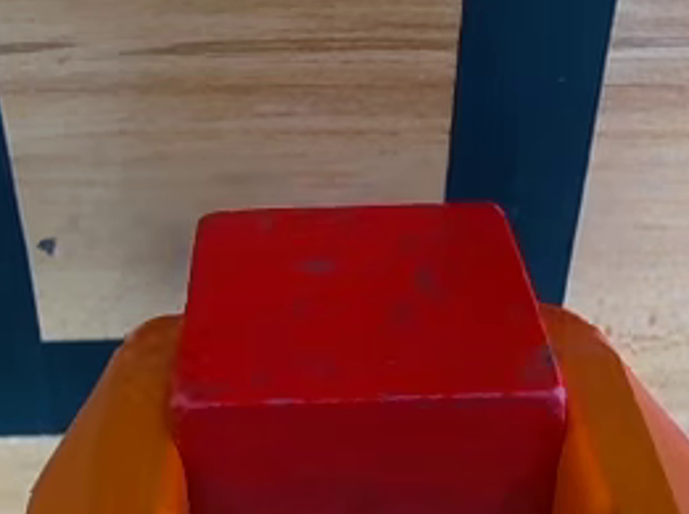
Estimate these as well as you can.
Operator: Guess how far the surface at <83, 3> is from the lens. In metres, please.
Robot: 0.133m
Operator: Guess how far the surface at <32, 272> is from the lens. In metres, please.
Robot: 0.155m
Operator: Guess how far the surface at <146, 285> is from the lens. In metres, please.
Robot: 0.157m
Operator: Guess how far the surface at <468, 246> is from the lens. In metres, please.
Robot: 0.127m
